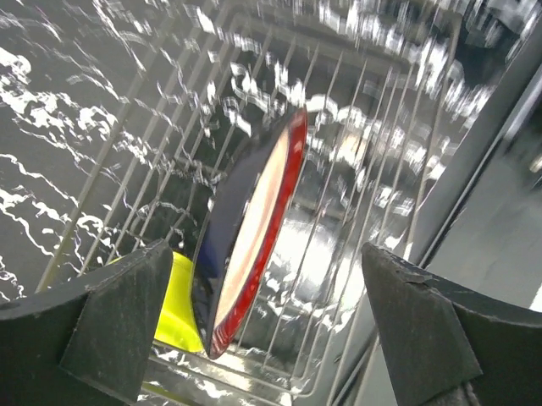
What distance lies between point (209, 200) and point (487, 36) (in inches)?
16.58

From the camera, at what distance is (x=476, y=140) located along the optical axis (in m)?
0.40

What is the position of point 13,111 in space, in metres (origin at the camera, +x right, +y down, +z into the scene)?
(-0.308, -0.114, 0.390)

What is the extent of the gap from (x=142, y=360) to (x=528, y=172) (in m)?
0.47

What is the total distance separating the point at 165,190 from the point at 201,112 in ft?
0.34

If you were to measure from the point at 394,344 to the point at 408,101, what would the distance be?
15.53 inches

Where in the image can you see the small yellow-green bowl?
(182, 304)

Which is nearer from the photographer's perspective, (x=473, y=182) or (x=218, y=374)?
(x=218, y=374)

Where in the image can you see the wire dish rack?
(356, 169)

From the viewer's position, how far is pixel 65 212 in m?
0.37

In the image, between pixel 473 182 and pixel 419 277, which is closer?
pixel 419 277

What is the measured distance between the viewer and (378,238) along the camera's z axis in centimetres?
37.3

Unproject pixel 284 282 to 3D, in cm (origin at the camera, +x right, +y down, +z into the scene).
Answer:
(1.4, 8.4, 36.1)

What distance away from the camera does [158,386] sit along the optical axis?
96mm

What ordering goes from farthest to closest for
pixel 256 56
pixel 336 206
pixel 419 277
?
1. pixel 256 56
2. pixel 336 206
3. pixel 419 277

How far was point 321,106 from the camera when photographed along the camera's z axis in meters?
0.40

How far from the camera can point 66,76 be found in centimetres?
40.1

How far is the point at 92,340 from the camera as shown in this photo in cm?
5.9

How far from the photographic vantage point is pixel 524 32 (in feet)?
1.43
